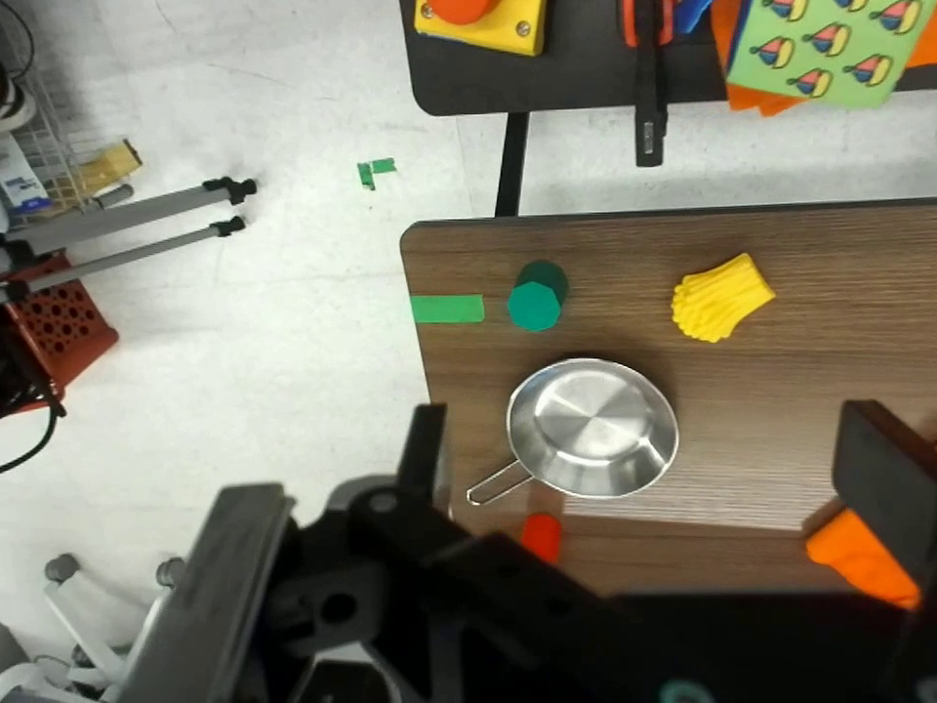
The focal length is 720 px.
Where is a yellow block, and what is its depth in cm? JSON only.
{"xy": [499, 32], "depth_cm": 39.9}
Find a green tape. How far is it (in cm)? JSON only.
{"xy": [437, 309], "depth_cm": 57.8}
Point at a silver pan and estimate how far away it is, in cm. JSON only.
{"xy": [590, 416], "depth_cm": 58.7}
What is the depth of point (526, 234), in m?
0.529
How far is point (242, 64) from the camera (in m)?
1.231
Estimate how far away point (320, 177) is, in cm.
130.6
